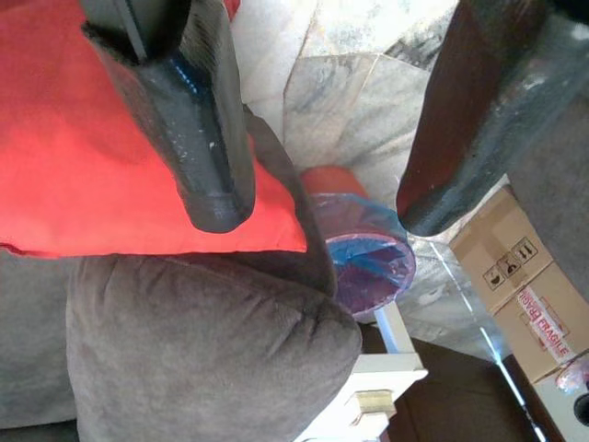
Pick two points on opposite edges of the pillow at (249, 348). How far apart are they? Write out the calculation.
Physical size: about 26.8 cm
Edges: (67, 348), (359, 348)
Size in the image = 359 - 67 = 292 px
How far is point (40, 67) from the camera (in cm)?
22.7
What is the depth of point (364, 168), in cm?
86.1
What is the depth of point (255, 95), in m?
0.701
